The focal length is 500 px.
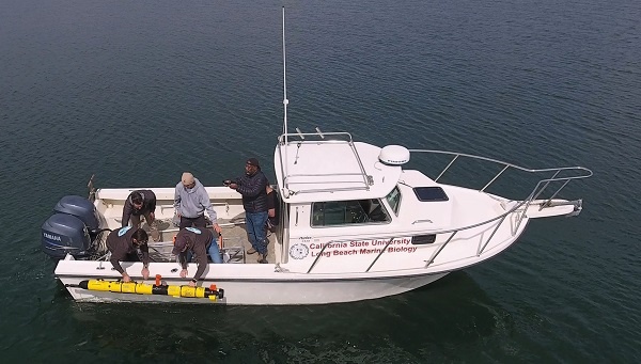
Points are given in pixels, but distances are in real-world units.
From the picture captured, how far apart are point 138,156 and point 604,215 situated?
1285 cm

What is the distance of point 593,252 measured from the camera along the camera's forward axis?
10883 millimetres

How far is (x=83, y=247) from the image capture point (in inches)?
335

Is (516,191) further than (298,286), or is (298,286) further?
(516,191)

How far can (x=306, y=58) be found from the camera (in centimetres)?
2289

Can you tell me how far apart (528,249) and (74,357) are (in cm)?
911

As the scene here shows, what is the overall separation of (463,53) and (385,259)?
17.2 meters

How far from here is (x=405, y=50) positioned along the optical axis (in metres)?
23.8

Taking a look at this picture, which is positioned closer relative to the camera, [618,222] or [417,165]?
[618,222]

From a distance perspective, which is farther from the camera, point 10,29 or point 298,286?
point 10,29

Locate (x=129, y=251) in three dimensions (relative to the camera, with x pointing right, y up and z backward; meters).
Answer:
(-3.08, -1.12, -8.08)

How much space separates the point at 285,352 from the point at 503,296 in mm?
4402

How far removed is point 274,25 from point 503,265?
850 inches

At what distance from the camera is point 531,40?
24.5 metres

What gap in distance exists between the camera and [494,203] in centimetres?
945

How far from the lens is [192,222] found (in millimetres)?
8695

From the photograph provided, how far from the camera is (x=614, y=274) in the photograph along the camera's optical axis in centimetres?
1023

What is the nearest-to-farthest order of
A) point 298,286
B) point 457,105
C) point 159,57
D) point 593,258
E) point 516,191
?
point 298,286
point 593,258
point 516,191
point 457,105
point 159,57

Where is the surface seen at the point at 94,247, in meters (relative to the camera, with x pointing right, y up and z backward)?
(-3.99, -1.15, -8.84)

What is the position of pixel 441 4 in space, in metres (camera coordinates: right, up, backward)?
(7.56, 11.06, -31.20)

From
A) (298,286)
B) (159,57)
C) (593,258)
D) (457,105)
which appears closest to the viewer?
(298,286)

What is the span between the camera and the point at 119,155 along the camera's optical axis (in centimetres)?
1517

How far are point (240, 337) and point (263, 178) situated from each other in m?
2.79
